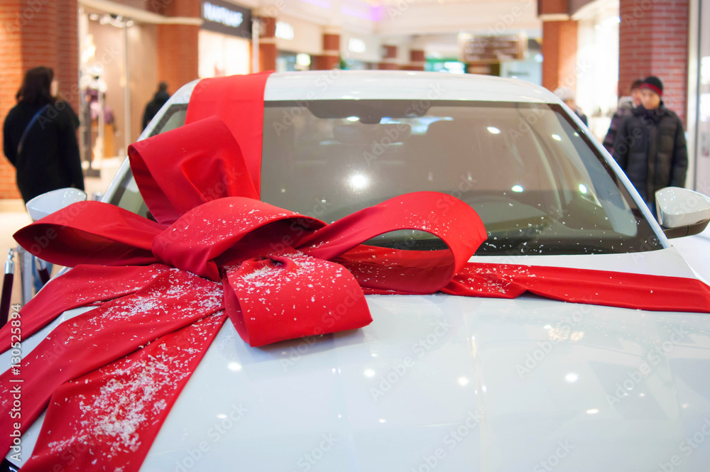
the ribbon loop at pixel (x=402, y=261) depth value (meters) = 2.47
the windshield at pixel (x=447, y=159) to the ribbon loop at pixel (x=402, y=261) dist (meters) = 0.57
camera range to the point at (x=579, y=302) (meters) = 2.31
